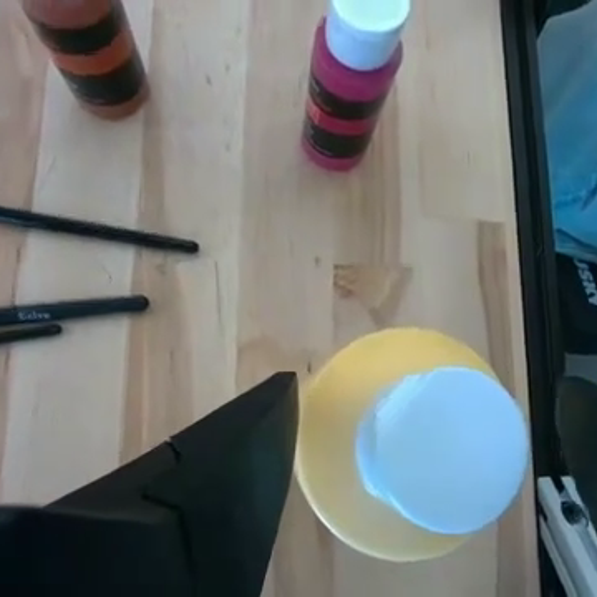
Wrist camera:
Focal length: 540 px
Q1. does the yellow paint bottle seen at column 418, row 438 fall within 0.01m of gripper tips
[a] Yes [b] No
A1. b

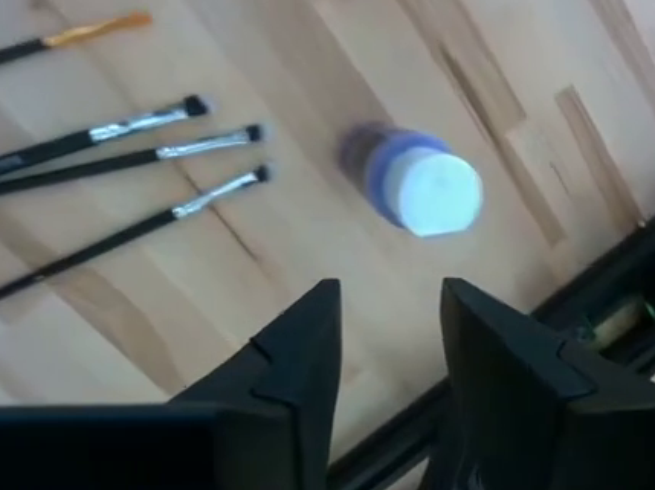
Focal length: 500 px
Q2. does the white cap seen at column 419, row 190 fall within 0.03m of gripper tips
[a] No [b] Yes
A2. a

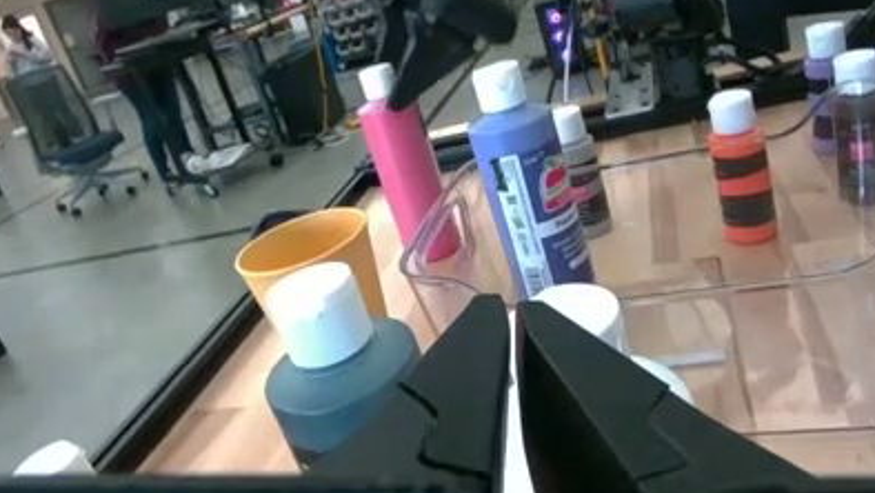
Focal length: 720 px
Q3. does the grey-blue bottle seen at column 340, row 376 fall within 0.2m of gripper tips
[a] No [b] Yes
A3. b

